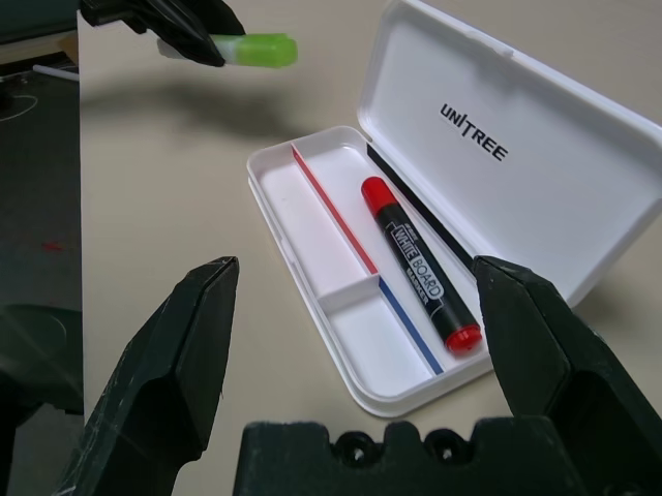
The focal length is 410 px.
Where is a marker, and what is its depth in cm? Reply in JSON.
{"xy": [449, 314], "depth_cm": 18.4}
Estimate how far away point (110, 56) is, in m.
0.437
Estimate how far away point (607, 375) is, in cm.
7.3
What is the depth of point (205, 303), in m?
0.094
